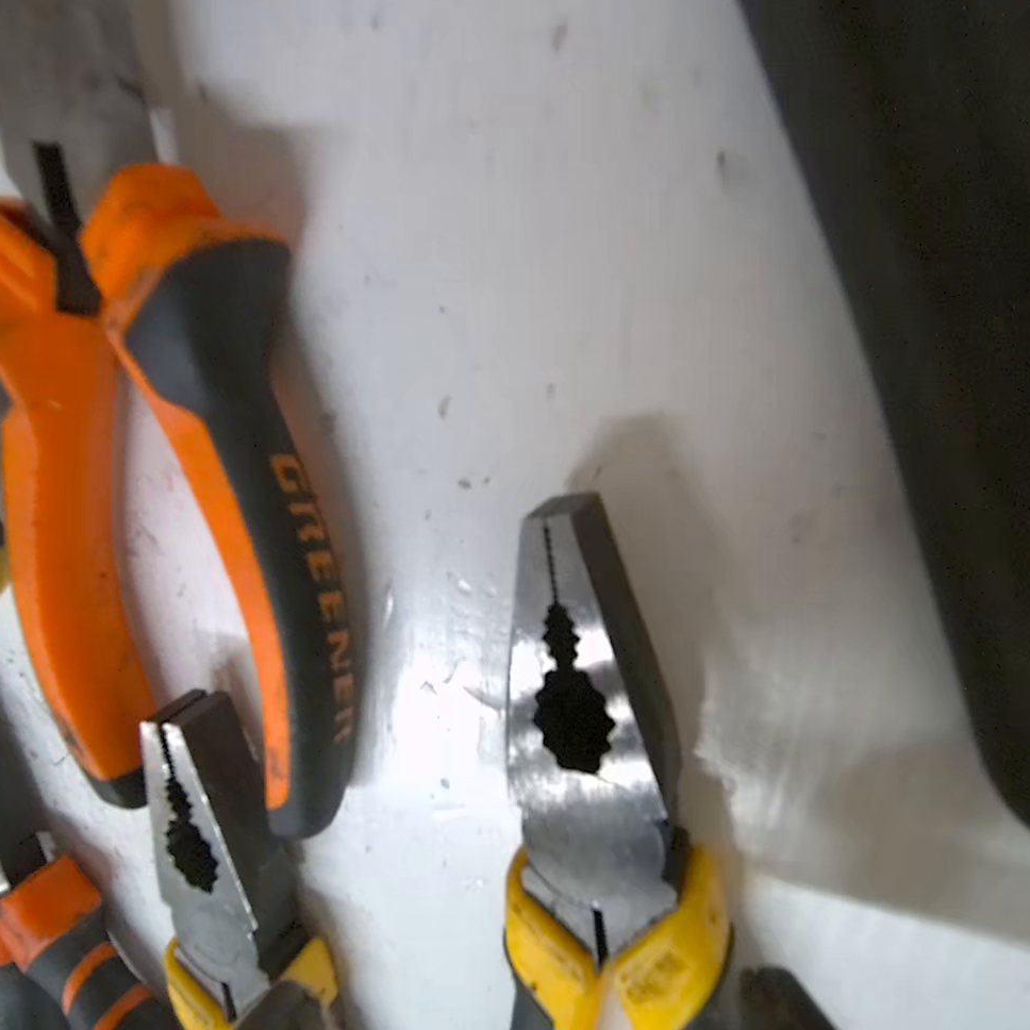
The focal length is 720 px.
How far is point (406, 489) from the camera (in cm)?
10.8
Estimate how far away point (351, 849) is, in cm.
13.9
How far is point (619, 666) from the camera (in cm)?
8.9
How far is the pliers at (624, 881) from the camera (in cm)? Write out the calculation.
Actual size ≈ 3.2 cm
Edge pixels: (506, 890), (720, 875)
Size in pixels = √((720 − 506)² + (890 − 875)²) = 215 px
Depth = focal length × actual size ÷ size in pixels = 720 × 3.2 ÷ 215 = 10.7 cm
